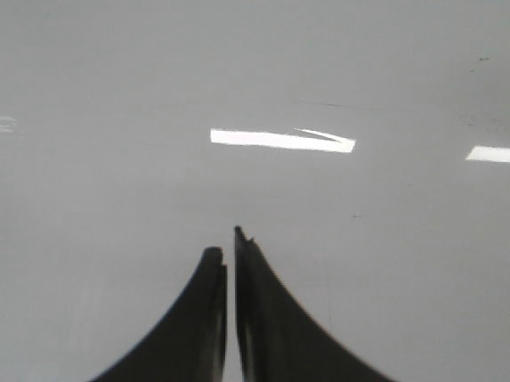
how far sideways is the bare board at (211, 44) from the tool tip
0.7 inches to the left
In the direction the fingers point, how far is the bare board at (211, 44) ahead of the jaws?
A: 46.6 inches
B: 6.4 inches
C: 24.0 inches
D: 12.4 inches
D
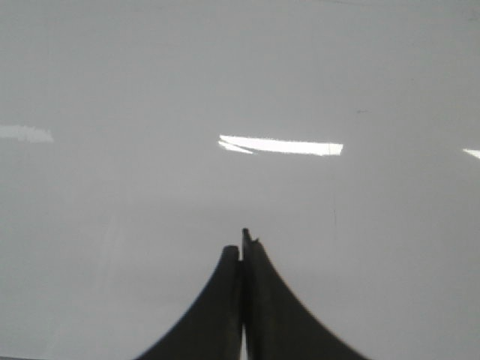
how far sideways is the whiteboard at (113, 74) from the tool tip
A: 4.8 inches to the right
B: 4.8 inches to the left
B
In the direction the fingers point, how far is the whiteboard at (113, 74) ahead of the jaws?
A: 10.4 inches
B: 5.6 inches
A
